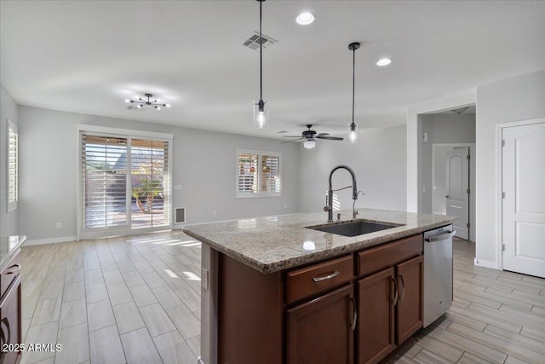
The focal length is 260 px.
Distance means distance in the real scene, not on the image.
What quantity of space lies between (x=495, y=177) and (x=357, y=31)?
2.98 m

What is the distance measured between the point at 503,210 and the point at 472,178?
6.89 feet

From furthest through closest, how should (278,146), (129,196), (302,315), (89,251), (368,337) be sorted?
(278,146) → (129,196) → (89,251) → (368,337) → (302,315)

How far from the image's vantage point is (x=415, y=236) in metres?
1.94

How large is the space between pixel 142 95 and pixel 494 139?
5.34 meters

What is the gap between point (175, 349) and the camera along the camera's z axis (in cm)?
194

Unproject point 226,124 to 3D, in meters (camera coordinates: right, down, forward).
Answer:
(-1.15, -1.42, 6.38)

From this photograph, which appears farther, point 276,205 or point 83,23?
point 276,205

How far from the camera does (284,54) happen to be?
277 cm

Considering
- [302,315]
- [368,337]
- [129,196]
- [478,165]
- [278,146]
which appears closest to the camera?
[302,315]

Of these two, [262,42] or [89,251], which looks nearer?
[262,42]

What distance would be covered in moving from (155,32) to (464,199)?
630cm

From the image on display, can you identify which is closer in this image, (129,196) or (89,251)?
(89,251)

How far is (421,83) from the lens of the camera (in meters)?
3.60

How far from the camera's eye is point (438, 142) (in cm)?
532

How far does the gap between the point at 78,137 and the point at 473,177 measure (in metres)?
8.20

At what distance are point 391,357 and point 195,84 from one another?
3794mm

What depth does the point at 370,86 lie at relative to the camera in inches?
147

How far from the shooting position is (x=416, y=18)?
2143 mm

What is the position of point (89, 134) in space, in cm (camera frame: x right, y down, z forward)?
(-381, -100, 536)

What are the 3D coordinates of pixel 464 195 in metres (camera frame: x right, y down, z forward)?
(4.10, 0.29, 5.49)

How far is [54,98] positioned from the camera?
4.32m

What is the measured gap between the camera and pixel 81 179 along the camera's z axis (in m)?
5.25
